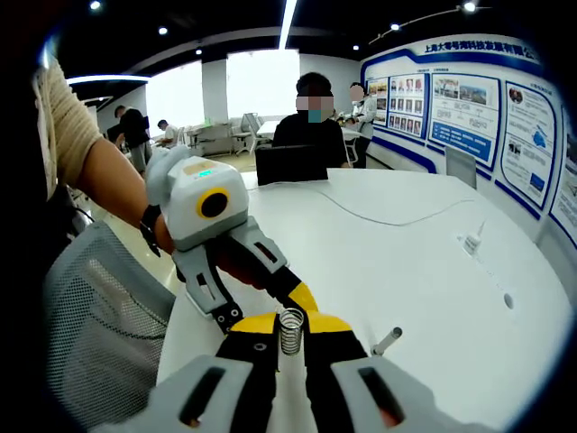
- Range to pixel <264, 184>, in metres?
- 0.575 m.
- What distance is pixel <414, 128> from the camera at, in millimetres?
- 2277 mm.
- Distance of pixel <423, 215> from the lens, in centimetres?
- 41.9 cm.
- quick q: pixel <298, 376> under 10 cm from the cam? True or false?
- False.
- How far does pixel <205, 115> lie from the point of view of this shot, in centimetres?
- 371.0 cm.
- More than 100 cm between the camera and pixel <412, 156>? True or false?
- True.
